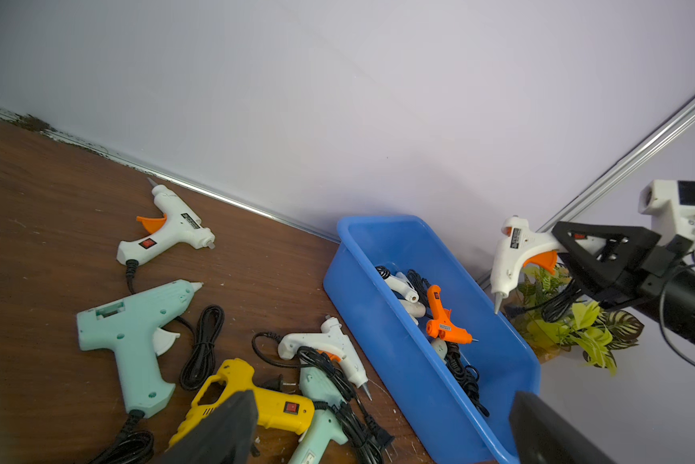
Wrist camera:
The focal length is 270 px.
From the end effector fingertips to the mint glue gun near x=118, y=326 it is 29.2 cm.
For the fingertips to be even with the yellow glue gun near x=286, y=411, the arm must advance 11.6 cm.
To point straight at the yellow glue gun near x=286, y=411, the robot's hand shifts in its camera picture down.
Laterally, the yellow glue gun near x=286, y=411 lies away from the gripper tips by 9.7 cm to the left.
